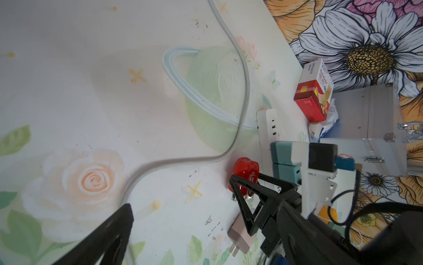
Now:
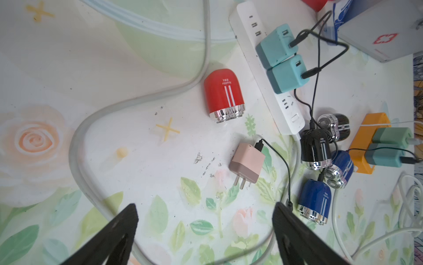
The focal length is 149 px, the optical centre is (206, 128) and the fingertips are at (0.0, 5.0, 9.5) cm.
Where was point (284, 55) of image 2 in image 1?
[290, 162]
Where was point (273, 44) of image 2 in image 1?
[285, 151]
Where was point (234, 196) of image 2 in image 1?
[224, 260]
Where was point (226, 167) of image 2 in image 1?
[225, 232]
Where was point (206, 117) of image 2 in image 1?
[224, 186]
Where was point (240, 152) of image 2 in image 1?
[241, 224]
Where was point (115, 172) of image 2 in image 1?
[146, 221]
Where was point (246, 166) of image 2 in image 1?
[243, 238]
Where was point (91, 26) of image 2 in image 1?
[168, 95]
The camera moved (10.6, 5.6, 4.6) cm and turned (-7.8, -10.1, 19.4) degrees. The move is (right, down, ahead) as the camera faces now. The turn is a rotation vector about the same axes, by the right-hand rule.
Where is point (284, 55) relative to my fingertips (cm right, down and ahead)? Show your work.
Same point in image 1: (290, 162)
Lens distortion: small, but non-square pixels can throw off triangulation
Estimated depth: about 20.8 cm
Right of the camera: about 11.0 cm
Down from the camera: about -9.5 cm
From the fingertips = (right, down, depth) - fingertips = (11.0, -9.5, 20.8) - (0.0, 5.0, 9.5) = (11.0, -14.5, 11.3) cm
Is that point where the fingertips would close? no
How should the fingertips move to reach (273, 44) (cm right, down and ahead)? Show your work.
Same point in image 1: (285, 151)
Lens distortion: small, but non-square pixels can throw off triangulation
Estimated depth: about 21.3 cm
Right of the camera: about 9.6 cm
Down from the camera: about -11.3 cm
From the fingertips = (right, down, depth) - fingertips = (9.6, -11.3, 21.3) - (0.0, 5.0, 9.5) = (9.6, -16.3, 11.8) cm
Is that point where the fingertips would close? no
